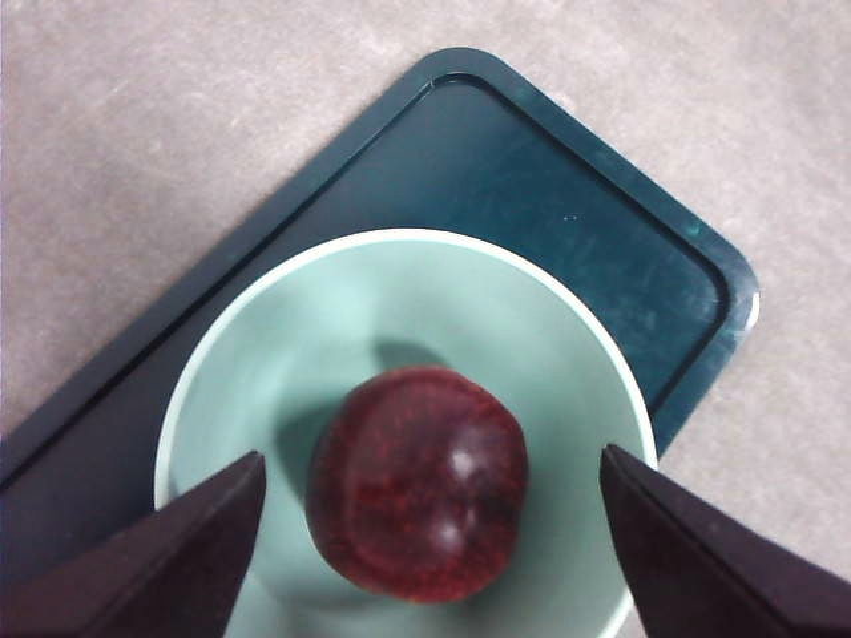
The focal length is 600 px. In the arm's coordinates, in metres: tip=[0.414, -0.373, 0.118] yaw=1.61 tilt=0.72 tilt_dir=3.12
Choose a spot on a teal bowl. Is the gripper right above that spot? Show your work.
Teal bowl: at (267, 346)
Where the gripper would land: (434, 479)
Offset right in the image ≈ -0.048 m
Offset up in the image ≈ 0.042 m
Image right, in the arm's axes = (cos(yaw), sin(yaw)) = (cos(1.61), sin(1.61)) = (-0.039, 0.999)
Image up, in the arm's axes = (-sin(yaw), cos(yaw)) = (-0.999, -0.039)
Move = offset right × image right + offset up × image up = -0.048 × (-0.039, 0.999) + 0.042 × (-0.999, -0.039) = (-0.040, -0.050) m
New position = tip + move = (0.414, -0.373) + (-0.040, -0.050) = (0.374, -0.423) m
Length of the move = √((-0.040)² + (-0.050)²) = 0.064 m
Lined up (within 0.02 m)? 0.064 ≥ 0.02, so no
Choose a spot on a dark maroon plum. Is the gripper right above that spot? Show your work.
Dark maroon plum: at (419, 485)
Where the gripper would land: (434, 479)
Offset right in the image ≈ -0.003 m
Offset up in the image ≈ -0.002 m
Image right, in the arm's axes = (cos(yaw), sin(yaw)) = (cos(1.61), sin(1.61)) = (-0.039, 0.999)
Image up, in the arm's axes = (-sin(yaw), cos(yaw)) = (-0.999, -0.039)
Move = offset right × image right + offset up × image up = -0.003 × (-0.039, 0.999) + (-0.002) × (-0.999, -0.039) = (0.002, -0.003) m
New position = tip + move = (0.414, -0.373) + (0.002, -0.003) = (0.416, -0.376) m
Length of the move = √(0.002² + (-0.003)²) = 0.004 m
Lined up (within 0.02 m)? 0.004 < 0.02, so yes
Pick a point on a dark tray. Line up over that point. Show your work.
Dark tray: at (559, 186)
Where the gripper would land: (434, 479)
Offset right in the image ≈ 0.054 m
Offset up in the image ≈ 0.118 m
Image right, in the arm's axes = (cos(yaw), sin(yaw)) = (cos(1.61), sin(1.61)) = (-0.039, 0.999)
Image up, in the arm's axes = (-sin(yaw), cos(yaw)) = (-0.999, -0.039)
Move = offset right × image right + offset up × image up = 0.054 × (-0.039, 0.999) + 0.118 × (-0.999, -0.039) = (-0.120, 0.049) m
New position = tip + move = (0.414, -0.373) + (-0.120, 0.049) = (0.294, -0.324) m
Length of the move = √((-0.120)² + 0.049²) = 0.130 m
Lined up before moving (within 0.02 m)? 0.130 ≥ 0.02, so no
